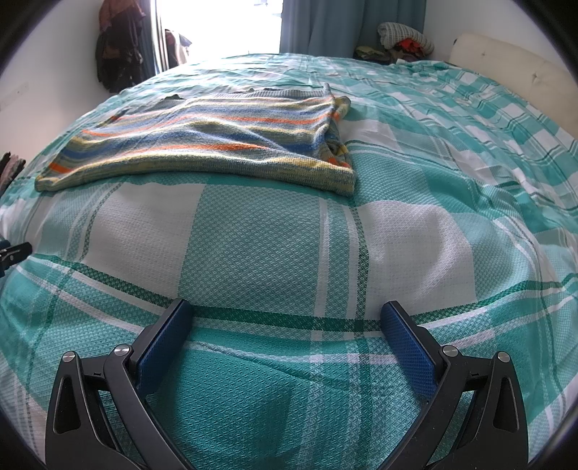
Looking through the camera, point (313, 162) is about 6.0 in away.
As far as I can tell, point (321, 155) is 7.2 in from the camera.
Looking at point (177, 135) and point (424, 227), what sits nearer the lens is point (424, 227).
The picture puts point (111, 152) at a depth of 7.5 in.
A straight line from point (177, 135) to point (368, 344) would be 9.6 in long.
Checking point (368, 344) against point (424, 85), the one with less depth is point (368, 344).
